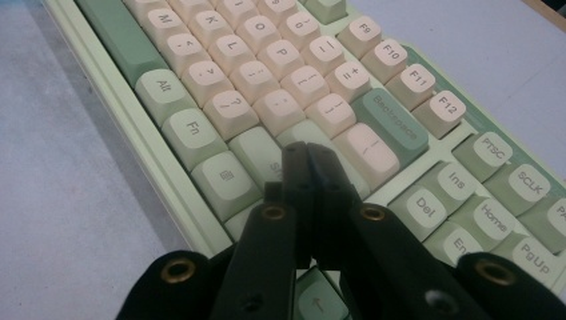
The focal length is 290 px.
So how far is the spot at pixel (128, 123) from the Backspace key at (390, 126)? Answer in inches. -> approximately 4.3 in
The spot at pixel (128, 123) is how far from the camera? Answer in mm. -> approximately 115 mm
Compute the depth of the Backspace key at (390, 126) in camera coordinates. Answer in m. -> approximately 0.125 m
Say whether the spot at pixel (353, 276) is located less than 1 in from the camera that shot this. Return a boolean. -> false
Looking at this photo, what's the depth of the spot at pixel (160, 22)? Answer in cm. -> approximately 13.2 cm
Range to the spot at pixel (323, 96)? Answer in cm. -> approximately 13.2 cm
